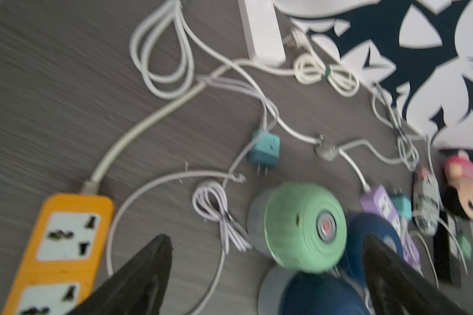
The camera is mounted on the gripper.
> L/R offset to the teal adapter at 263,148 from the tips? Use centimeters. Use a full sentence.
For the fingers to line up with the teal adapter at 263,148, the hand should shift 0.4 cm right.
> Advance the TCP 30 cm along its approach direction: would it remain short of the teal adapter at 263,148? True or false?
false
